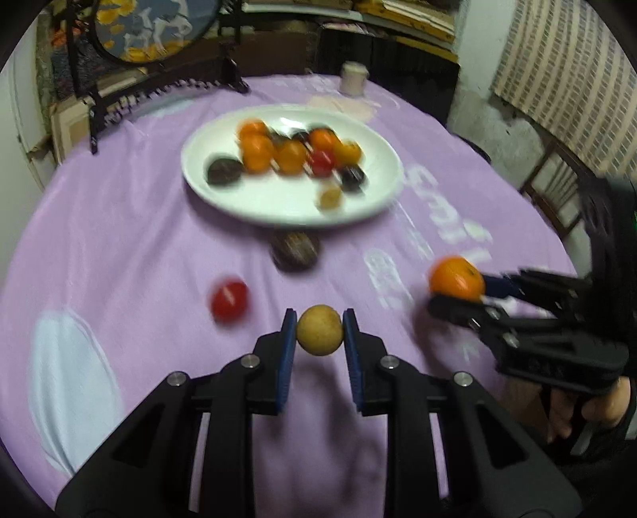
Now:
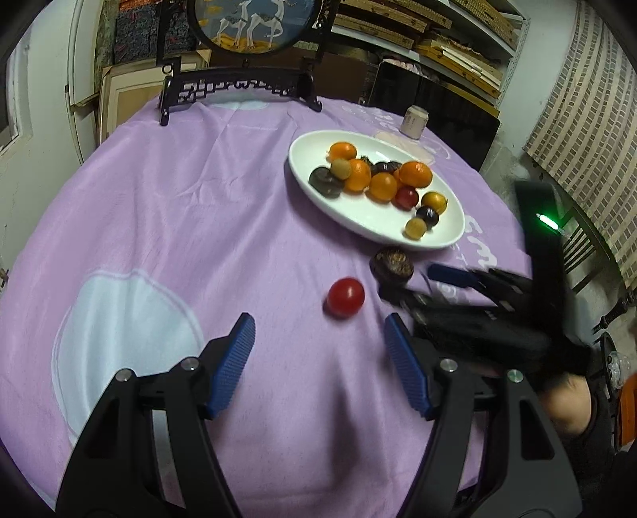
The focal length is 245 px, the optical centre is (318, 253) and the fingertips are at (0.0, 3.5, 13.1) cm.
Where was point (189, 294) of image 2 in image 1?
[96, 322]
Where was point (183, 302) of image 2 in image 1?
[92, 330]
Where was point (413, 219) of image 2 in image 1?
[330, 188]
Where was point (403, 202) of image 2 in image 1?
[317, 170]
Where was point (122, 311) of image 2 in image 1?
[57, 345]
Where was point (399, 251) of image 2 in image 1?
[299, 232]
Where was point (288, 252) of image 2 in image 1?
[182, 259]
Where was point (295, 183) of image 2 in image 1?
[186, 182]
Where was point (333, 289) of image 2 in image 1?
[208, 294]
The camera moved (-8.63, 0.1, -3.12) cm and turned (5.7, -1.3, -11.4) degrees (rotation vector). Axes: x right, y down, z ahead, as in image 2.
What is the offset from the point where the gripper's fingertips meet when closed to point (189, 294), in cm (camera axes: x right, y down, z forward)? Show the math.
In image 1: (96, 322)
Lens distortion: too large to triangulate
Depth by eye ≈ 16.0 cm
Right of the camera ≈ -9.4 cm
Down from the camera ≈ 3.0 cm
Offset = (right, down, depth) - fingertips = (-9.4, 3.0, 16.0) - (0.0, 3.5, 13.1) = (-9.4, -0.5, 2.9) cm
Between the fingers? no
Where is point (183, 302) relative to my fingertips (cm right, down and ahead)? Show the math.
In image 1: (92, 330)
Lens distortion: too large to triangulate
Depth by eye ≈ 15.4 cm
Right of the camera ≈ -9.7 cm
Down from the camera ≈ 3.5 cm
Offset = (right, down, depth) - fingertips = (-9.7, 3.5, 15.4) - (0.0, 3.5, 13.1) = (-9.7, 0.0, 2.3) cm
Between the fingers? no
